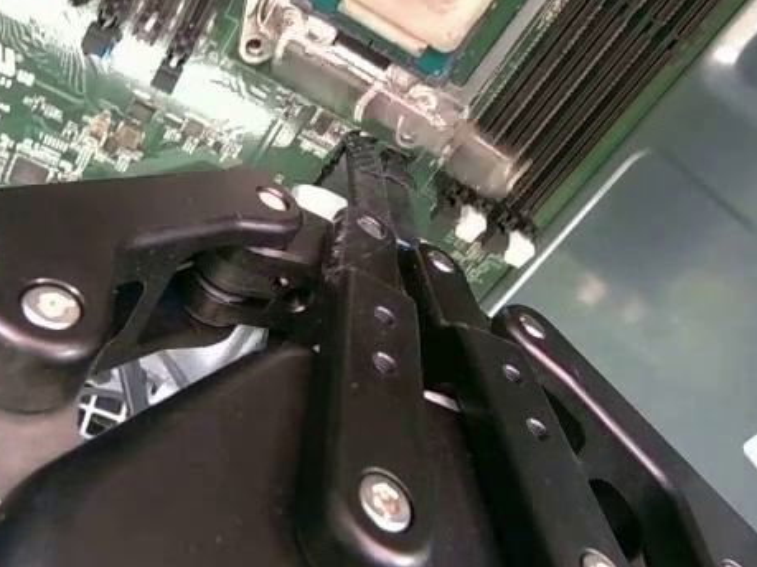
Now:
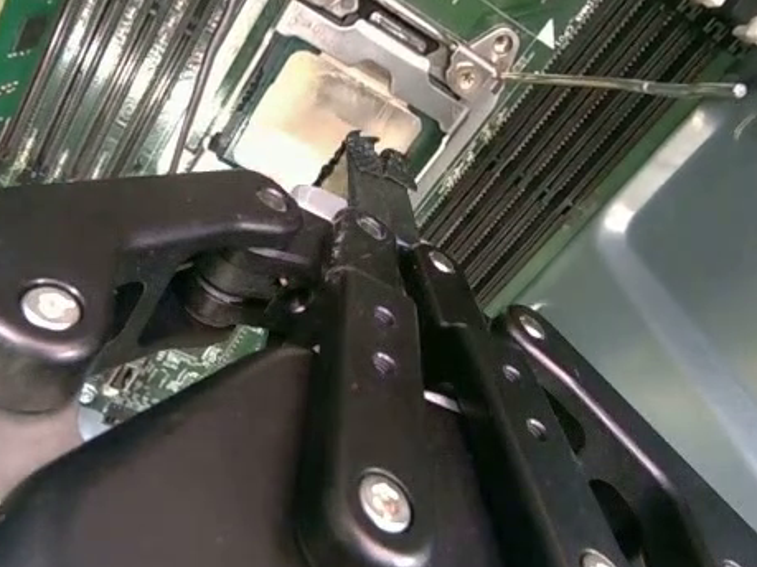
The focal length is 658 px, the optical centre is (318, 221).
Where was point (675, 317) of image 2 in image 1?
out of view
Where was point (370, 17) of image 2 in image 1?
out of view
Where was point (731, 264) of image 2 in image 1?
out of view
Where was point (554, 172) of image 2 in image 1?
[662, 0]
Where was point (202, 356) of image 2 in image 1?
hidden
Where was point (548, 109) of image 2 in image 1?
out of view
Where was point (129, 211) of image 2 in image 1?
on the gripper
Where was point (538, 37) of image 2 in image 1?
out of view
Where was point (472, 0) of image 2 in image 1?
out of view
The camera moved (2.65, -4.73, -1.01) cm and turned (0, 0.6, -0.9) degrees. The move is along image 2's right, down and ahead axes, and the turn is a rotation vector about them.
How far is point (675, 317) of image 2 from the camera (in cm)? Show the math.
Same point in image 1: out of view, so can't triangulate
Depth ≈ 17.2 cm
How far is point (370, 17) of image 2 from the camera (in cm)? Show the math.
Same point in image 1: out of view, so can't triangulate
Depth ≈ 17.1 cm
